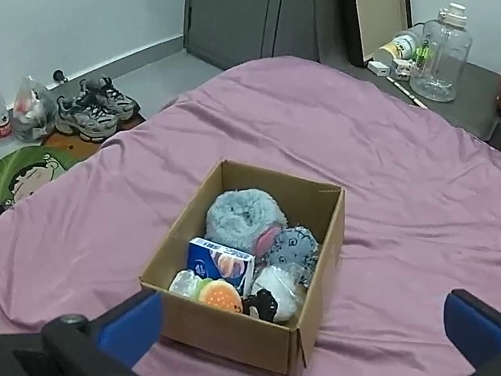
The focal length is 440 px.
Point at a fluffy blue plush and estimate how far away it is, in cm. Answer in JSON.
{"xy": [242, 214], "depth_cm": 47.3}
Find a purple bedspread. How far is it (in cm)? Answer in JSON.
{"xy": [427, 208], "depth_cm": 61.9}
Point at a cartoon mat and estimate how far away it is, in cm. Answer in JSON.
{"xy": [27, 167], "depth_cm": 113.8}
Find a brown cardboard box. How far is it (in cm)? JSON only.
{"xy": [245, 329], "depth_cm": 34.9}
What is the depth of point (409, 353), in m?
0.418
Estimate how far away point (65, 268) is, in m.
0.454
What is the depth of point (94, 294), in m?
0.424
